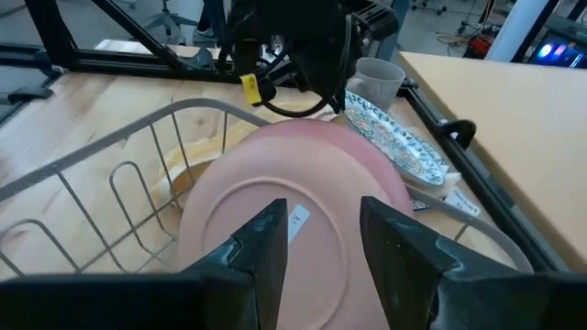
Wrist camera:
Left/right offset of the patterned plate at (426, 170) with respect to the end effector? Measure in centimetres. Tell me briefly. Answer: I'd say 16.9 cm to the right.
The patterned plate at (426, 170): still ahead of the fingertips after they advance 20 cm in the direction they face? Answer: yes
